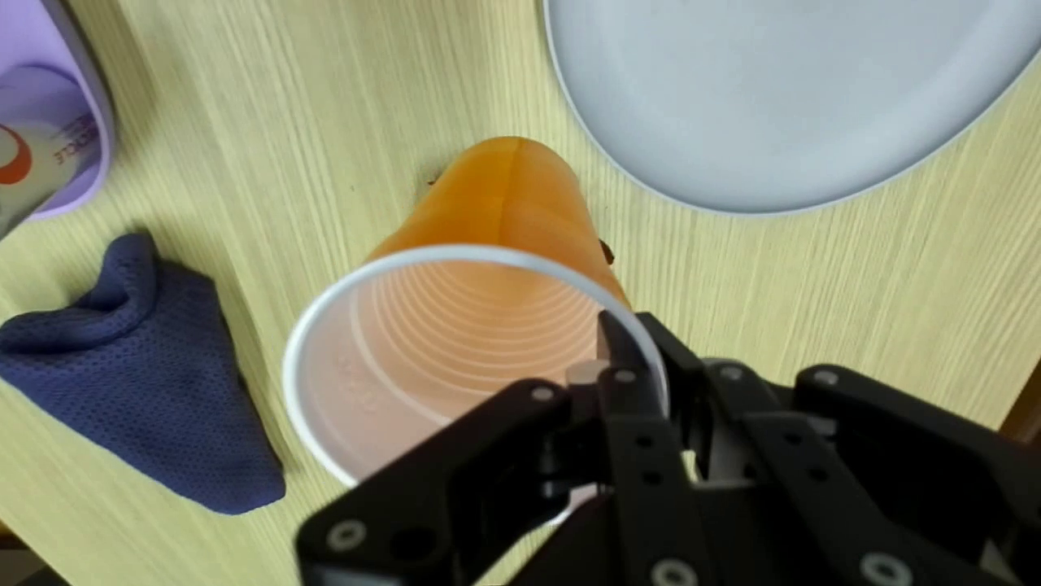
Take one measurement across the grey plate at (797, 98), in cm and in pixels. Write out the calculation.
True size: about 22.9 cm
Edges: (572, 107), (988, 107)
Size in pixels = 988 - 572 = 416 px
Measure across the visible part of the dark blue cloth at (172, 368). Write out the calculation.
True size: about 12.2 cm
Edges: (111, 452), (220, 305)
Size in pixels = sqrt((220 - 111)^2 + (452 - 305)^2) = 183 px
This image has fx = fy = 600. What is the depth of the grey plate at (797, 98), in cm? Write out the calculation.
Depth = focal length * true size / size in pixels = 600 * 22.9 / 416 = 33.0 cm
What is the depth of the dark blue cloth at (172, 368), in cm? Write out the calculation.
Depth = focal length * true size / size in pixels = 600 * 12.2 / 183 = 40.0 cm
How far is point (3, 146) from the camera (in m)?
0.262
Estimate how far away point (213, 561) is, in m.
0.620
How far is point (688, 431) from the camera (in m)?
0.129
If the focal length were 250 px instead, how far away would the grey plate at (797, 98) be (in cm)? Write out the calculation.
Depth = focal length * true size / size in pixels = 250 * 22.9 / 416 = 13.8 cm
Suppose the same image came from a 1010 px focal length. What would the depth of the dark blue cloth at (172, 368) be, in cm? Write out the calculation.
Depth = focal length * true size / size in pixels = 1010 * 12.2 / 183 = 67.3 cm
